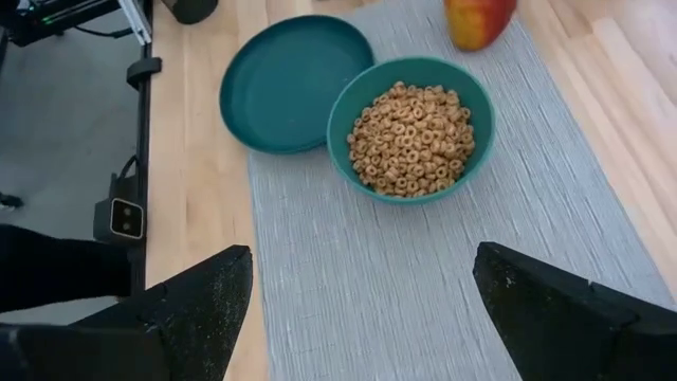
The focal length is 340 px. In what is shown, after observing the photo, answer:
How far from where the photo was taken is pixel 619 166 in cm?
32.5

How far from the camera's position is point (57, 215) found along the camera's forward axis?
151.5 centimetres

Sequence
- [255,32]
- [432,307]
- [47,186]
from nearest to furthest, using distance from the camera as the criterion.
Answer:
[432,307], [255,32], [47,186]

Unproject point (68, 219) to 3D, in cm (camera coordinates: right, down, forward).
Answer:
(-116.1, 11.2, 149.2)

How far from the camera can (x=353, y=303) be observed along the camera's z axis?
1.115 ft

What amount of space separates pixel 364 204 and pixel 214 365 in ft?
0.988

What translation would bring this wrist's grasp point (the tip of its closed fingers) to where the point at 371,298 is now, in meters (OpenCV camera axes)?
(0.026, 0.084, 0.228)

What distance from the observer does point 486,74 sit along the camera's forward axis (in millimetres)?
392

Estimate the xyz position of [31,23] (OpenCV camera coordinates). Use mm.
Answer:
(-541, -303, 612)

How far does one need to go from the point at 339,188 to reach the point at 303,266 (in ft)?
0.304

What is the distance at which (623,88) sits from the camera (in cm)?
35.0

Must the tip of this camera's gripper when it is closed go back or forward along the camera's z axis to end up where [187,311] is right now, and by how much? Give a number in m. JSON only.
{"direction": "back", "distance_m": 0.042}

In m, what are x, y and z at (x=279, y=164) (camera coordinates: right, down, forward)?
(-0.066, -0.035, 0.416)

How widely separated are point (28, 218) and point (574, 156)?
202.5 cm

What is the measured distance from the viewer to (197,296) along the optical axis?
0.070 metres

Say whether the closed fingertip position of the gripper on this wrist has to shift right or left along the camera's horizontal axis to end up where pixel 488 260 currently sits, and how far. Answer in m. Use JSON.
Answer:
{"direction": "right", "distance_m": 0.034}

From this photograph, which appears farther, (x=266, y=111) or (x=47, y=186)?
(x=47, y=186)

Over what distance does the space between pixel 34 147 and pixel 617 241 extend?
7.438ft

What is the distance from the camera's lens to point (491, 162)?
0.356m

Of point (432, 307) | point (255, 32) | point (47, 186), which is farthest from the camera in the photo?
point (47, 186)

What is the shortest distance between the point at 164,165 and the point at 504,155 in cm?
41.5

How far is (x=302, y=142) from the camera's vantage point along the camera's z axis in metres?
0.409

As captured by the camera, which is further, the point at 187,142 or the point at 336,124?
the point at 187,142

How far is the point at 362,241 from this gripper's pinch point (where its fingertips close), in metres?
0.253

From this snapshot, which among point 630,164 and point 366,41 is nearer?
point 630,164

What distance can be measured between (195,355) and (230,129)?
37.3 centimetres

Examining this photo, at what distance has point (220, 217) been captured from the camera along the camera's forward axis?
16.14 inches
